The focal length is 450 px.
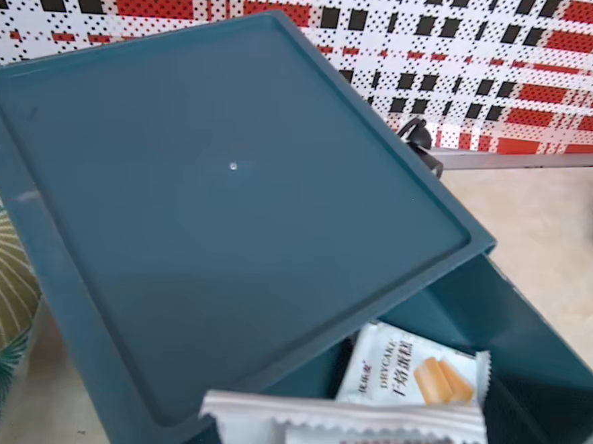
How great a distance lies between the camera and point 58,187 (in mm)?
213

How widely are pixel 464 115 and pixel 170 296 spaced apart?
0.54 metres

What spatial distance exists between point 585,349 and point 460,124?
323mm

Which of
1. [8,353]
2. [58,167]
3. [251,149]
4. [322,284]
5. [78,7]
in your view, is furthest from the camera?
[78,7]

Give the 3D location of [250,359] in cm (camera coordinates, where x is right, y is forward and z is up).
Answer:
(-1.7, 17.3, -5.0)

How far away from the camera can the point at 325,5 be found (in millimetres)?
495

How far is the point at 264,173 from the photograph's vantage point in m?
0.23

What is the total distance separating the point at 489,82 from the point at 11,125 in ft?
1.76

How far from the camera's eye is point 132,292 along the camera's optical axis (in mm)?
185

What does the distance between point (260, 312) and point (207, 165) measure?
0.08 metres

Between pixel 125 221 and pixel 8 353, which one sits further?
pixel 8 353

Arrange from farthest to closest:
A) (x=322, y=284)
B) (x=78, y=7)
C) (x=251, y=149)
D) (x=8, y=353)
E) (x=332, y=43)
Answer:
(x=332, y=43), (x=78, y=7), (x=8, y=353), (x=251, y=149), (x=322, y=284)

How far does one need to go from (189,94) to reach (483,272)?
182 mm

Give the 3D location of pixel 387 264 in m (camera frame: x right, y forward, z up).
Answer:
(0.043, 0.208, -0.019)

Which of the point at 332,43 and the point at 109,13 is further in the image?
the point at 332,43

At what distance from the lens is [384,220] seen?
22.4cm

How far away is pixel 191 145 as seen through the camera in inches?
9.43

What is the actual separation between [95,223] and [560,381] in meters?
0.23

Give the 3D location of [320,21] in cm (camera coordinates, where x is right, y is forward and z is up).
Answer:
(2.8, 50.6, 19.4)

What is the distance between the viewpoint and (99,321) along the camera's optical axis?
0.573 ft

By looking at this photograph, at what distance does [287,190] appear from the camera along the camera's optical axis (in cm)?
22.9

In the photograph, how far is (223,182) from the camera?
0.23 metres
